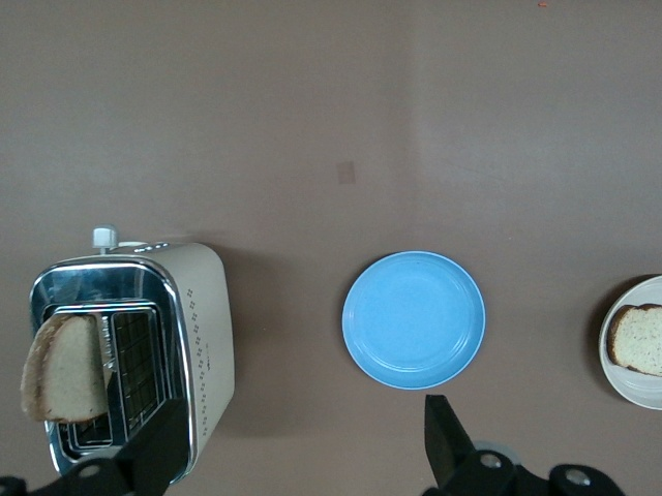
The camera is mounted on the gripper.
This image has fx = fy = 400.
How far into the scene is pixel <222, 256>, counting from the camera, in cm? The depth is 56.9 cm.
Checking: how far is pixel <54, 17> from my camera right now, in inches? 20.9 in.
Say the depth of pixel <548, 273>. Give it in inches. That's 22.4 in.
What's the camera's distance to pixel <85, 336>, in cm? Its depth is about 39.3 cm.
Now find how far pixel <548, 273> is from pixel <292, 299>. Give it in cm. Straight line: 36.9 cm.
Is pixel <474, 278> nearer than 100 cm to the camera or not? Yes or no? yes
